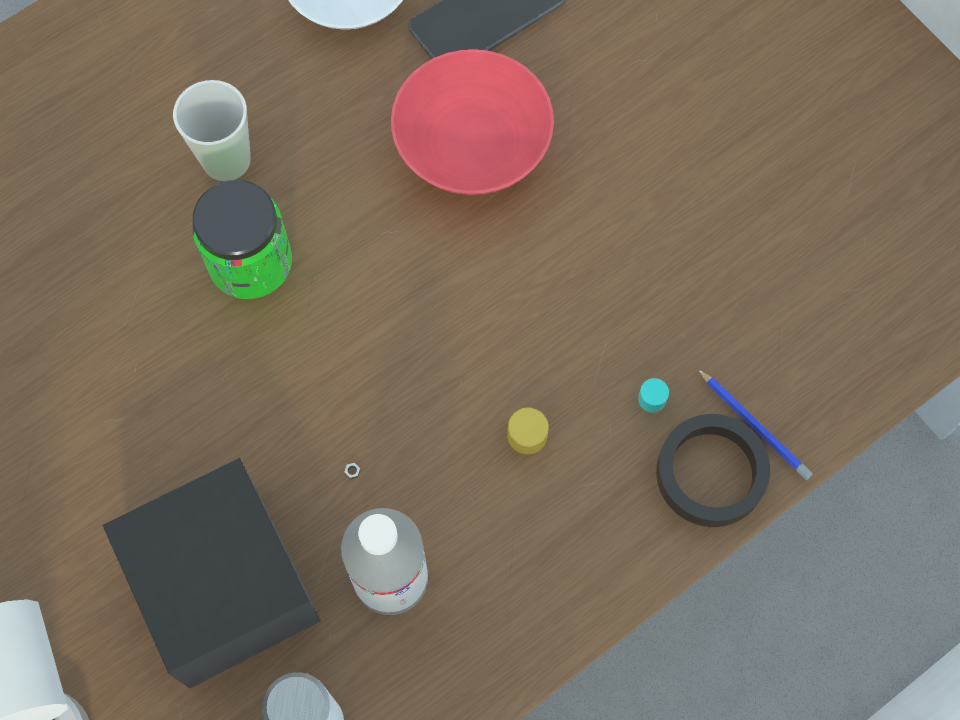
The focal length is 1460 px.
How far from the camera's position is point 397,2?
58.08 inches

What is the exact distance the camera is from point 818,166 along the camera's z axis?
145.4cm

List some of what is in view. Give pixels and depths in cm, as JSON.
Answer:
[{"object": "cylinder", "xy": [653, 395], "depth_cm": 134.9}, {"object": "cup", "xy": [213, 122], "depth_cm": 143.3}]

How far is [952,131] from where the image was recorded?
4.812 feet

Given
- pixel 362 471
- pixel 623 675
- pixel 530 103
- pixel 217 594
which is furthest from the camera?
pixel 623 675

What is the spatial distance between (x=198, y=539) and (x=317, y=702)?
0.181m

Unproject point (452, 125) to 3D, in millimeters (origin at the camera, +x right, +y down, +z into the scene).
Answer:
(-28, -235, 1465)

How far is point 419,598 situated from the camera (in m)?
1.298

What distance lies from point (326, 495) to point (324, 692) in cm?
23.5

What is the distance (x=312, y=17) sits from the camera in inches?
58.37

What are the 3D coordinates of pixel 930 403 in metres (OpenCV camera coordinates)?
(0.619, 0.060, 2.009)

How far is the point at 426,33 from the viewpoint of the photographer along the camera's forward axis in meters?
1.497

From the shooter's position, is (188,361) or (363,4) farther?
(363,4)

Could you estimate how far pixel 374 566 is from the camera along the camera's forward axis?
1.170 metres

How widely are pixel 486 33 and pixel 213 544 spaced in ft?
1.980

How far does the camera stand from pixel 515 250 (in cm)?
142.3

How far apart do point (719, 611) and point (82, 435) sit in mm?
960

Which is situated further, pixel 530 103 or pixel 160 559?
pixel 530 103
